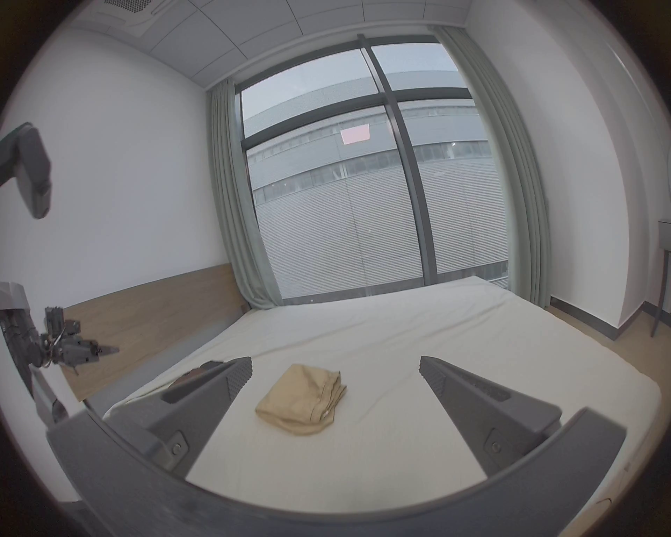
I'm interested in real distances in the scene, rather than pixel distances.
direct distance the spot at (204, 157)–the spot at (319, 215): 1.3m
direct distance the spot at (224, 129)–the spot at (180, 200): 0.8m
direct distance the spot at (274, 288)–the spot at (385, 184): 1.3m
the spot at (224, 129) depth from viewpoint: 1.3m
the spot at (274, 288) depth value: 1.6m
